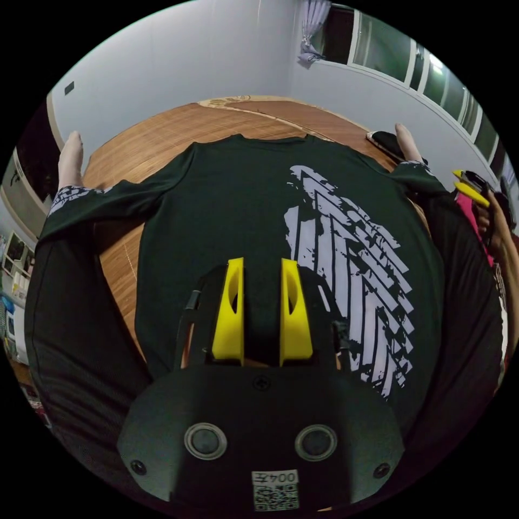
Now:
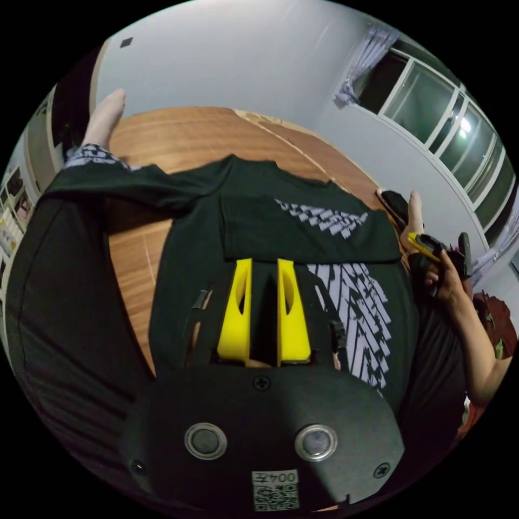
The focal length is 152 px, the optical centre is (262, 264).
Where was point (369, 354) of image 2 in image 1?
[385, 314]
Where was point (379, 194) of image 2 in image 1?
[370, 138]
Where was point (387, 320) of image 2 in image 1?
[404, 269]
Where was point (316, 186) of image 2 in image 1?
[292, 143]
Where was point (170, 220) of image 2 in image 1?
[143, 223]
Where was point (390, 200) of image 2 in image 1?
[383, 141]
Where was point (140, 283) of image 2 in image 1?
[127, 285]
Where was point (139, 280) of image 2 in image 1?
[126, 283]
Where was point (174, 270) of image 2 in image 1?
[151, 265]
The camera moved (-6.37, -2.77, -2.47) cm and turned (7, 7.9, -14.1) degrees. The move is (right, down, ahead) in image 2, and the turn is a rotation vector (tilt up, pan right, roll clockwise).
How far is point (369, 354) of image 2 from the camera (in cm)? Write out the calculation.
In image 1: (385, 314)
Lens distortion: too large to triangulate
Depth ~ 20.8 cm
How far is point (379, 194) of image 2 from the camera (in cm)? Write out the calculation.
In image 1: (370, 138)
Lens distortion: too large to triangulate
Depth ~ 67.8 cm
